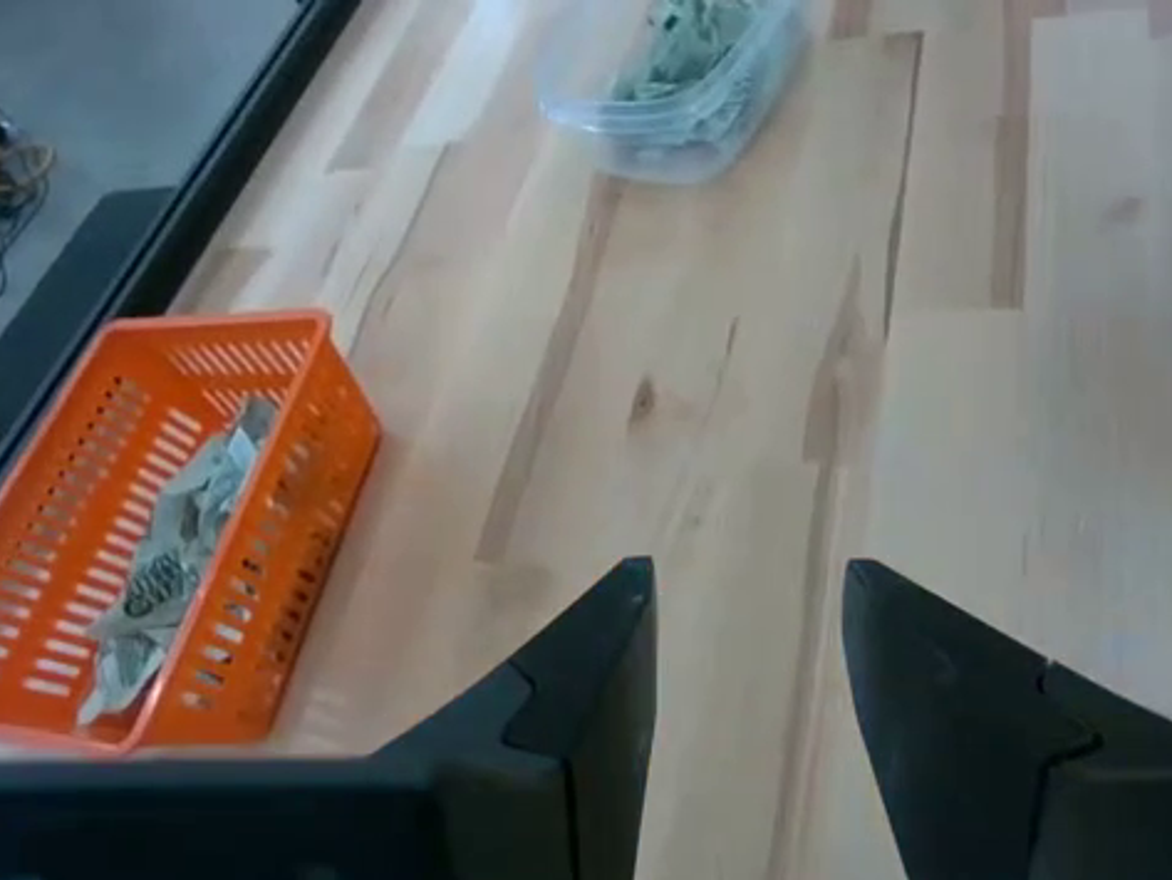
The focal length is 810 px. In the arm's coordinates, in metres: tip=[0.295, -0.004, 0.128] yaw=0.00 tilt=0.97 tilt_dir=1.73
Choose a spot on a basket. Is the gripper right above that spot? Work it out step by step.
Basket: at (127, 558)
Where the gripper would land: (826, 794)
Error right in the picture ≈ -0.258 m
Error up in the picture ≈ 0.095 m
Picture right, in the arm's axes = (cos(yaw), sin(yaw)) = (cos(0.00), sin(0.00)) = (1.000, 0.000)
Picture up, in the arm's axes = (-sin(yaw), cos(yaw)) = (0.000, 1.000)
Move = error right × picture right + error up × picture up = -0.258 × (1.000, 0.000) + 0.095 × (0.000, 1.000) = (-0.258, 0.095) m
Target = tip + move = (0.295, -0.004) + (-0.258, 0.095) = (0.037, 0.091) m
Length of the move = √((-0.258)² + 0.095²) = 0.275 m
Lined up (within 0.02 m)? 0.275 ≥ 0.02, so no
